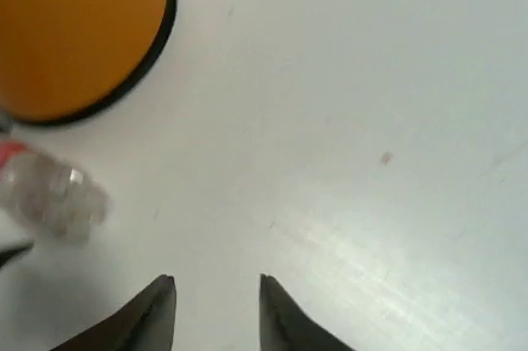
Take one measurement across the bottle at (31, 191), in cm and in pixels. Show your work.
Real size ≈ 6.1 cm
Endpoints: (19, 220), (48, 155)
Size in the image = √((48 - 19)² + (220 - 155)²) = 71 px
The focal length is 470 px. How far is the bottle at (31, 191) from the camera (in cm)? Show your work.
Depth = focal length × real size / size in the image = 470 × 6.1 / 71 = 40.4 cm
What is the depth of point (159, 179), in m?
0.40
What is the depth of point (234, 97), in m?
0.40
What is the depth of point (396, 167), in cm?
34.0
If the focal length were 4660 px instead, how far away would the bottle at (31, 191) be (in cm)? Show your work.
Depth = focal length × real size / size in the image = 4660 × 6.1 / 71 = 400.4 cm
